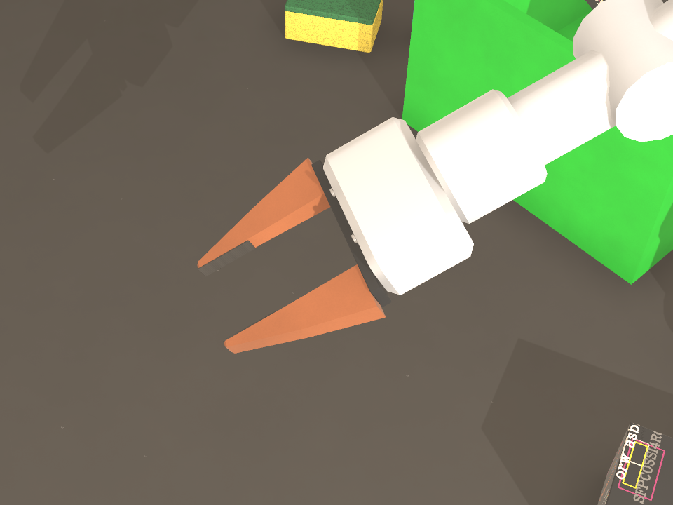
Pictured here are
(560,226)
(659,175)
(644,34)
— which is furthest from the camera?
(560,226)

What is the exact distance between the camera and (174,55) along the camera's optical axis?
1.015m

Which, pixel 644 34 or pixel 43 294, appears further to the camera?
pixel 43 294

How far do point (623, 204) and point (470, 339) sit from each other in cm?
15.7

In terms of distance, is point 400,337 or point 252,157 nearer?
point 400,337

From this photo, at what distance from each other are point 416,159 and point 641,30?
0.130 meters

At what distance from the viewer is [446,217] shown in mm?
527

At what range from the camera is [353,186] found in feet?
1.830

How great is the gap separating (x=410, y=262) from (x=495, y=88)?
1.156ft

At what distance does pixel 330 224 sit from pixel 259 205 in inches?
11.09

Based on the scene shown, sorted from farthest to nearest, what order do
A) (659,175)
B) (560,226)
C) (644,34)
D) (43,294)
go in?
(560,226) > (43,294) > (659,175) > (644,34)

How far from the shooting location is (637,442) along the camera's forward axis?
26.25 inches

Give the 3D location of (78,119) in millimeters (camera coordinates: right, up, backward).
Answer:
(-234, 120, -949)

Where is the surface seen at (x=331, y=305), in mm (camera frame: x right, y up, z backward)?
(-2, -28, -545)

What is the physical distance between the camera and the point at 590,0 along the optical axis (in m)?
0.888

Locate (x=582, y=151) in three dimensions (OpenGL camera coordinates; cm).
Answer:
(19.0, 7.7, -80.7)

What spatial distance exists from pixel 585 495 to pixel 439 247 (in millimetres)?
276

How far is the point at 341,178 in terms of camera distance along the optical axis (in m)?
0.564

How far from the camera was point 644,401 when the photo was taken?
769 millimetres

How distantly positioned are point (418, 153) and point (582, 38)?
105mm

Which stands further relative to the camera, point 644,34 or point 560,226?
point 560,226

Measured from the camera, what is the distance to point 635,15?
0.534 m

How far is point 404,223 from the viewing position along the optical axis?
0.534 m
